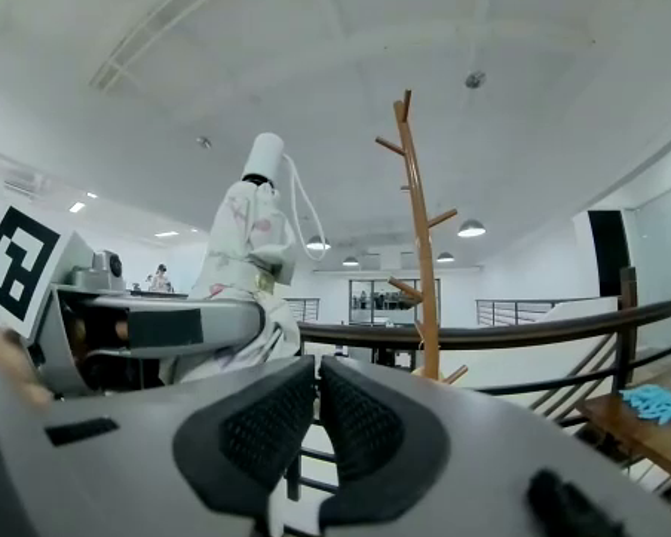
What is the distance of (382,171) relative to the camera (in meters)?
3.86

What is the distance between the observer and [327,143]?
320.5cm

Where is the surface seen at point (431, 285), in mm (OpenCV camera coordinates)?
(218, 41, 496)

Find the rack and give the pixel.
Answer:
[419,241]

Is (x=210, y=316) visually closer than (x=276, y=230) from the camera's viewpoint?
Yes

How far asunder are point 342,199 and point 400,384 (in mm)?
4962

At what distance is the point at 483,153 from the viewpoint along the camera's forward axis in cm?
308.1

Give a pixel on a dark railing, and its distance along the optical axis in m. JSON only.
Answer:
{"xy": [506, 331], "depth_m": 0.703}

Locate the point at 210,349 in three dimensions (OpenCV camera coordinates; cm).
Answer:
(-7.1, 4.8, 11.5)

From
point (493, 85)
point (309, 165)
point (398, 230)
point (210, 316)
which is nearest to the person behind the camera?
point (210, 316)

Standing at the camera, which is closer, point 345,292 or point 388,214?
point 388,214

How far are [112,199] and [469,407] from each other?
690.2cm

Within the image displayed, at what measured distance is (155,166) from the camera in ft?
10.66

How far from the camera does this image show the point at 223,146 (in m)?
3.06

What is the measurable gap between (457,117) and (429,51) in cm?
110.4

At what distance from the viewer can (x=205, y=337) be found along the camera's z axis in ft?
0.37

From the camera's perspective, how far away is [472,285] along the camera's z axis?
22.491 ft

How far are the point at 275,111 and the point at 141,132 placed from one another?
2.28 m

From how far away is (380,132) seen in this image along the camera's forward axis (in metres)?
2.97
